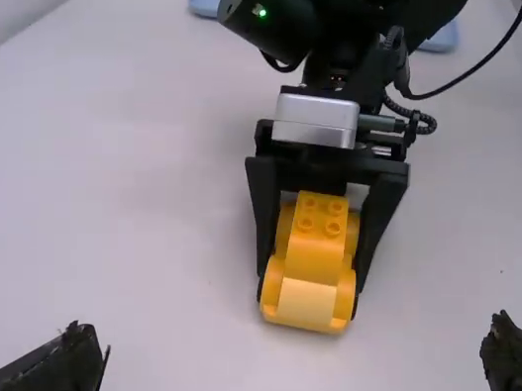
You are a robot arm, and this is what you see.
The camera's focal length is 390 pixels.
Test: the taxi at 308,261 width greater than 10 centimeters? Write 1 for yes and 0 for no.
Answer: 0
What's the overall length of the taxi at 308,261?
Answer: 8.6 centimeters
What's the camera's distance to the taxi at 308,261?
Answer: 23.0 centimeters
